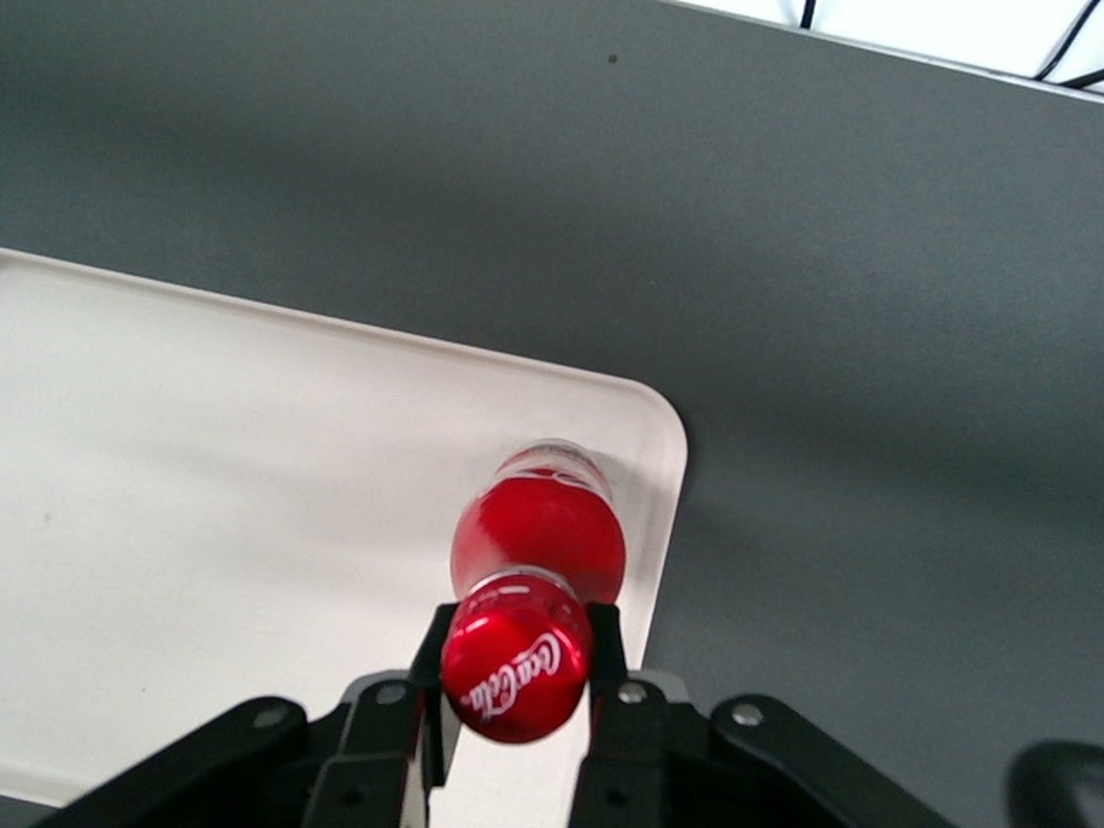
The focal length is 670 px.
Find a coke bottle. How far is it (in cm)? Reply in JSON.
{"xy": [537, 537], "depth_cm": 16.2}
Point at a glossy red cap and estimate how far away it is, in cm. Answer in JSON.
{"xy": [514, 678], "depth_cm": 11.6}
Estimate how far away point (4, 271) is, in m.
0.317
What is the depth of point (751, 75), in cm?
30.9
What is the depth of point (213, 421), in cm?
31.7
